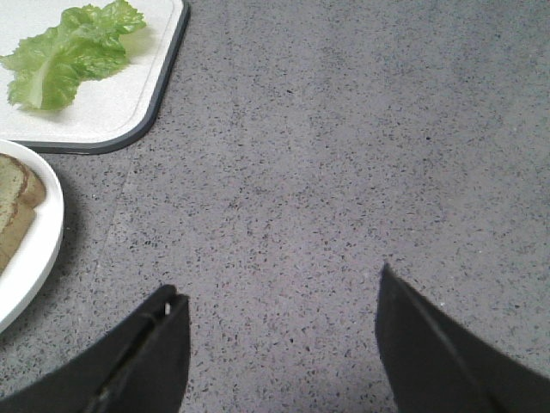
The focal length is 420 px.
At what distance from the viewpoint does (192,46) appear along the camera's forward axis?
427 millimetres

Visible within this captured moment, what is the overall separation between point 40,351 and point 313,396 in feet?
0.52

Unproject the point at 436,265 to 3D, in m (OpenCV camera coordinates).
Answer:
(0.106, 0.045, 0.276)

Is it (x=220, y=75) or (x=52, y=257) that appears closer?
(x=52, y=257)

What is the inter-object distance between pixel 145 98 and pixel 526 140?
31.6 cm

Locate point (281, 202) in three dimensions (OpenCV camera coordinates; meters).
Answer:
(0.007, 0.004, 0.308)

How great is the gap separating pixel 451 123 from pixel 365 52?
0.12 m

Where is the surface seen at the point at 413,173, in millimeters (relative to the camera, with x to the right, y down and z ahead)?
(108, -18, 322)

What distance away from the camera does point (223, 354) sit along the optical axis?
24.4 cm

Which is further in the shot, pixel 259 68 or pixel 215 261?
pixel 259 68

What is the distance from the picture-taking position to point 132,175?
1.066ft

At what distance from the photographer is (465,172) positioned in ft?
1.06

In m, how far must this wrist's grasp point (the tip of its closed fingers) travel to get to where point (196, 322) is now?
0.15

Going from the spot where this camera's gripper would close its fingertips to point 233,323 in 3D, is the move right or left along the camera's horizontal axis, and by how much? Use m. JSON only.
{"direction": "left", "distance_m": 0.026}

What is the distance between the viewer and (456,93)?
1.237 feet

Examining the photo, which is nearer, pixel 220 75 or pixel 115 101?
pixel 115 101

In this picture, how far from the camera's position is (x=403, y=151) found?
1.102ft

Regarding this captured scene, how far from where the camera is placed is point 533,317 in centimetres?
25.4

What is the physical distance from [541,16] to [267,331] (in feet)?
1.44

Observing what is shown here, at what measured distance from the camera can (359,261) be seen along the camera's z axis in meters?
0.28

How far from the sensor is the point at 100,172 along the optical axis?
328 mm

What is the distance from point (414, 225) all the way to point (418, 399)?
219 millimetres

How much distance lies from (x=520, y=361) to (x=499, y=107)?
0.22 meters

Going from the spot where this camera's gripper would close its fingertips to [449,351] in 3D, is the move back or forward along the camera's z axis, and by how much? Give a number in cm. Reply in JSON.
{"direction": "back", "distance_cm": 4.0}

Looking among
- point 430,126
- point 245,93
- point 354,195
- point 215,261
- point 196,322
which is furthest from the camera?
point 245,93

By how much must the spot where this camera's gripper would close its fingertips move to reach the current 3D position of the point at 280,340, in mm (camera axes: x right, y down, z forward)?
(2, 52, 132)

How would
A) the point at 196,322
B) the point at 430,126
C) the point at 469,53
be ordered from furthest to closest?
the point at 469,53 → the point at 430,126 → the point at 196,322
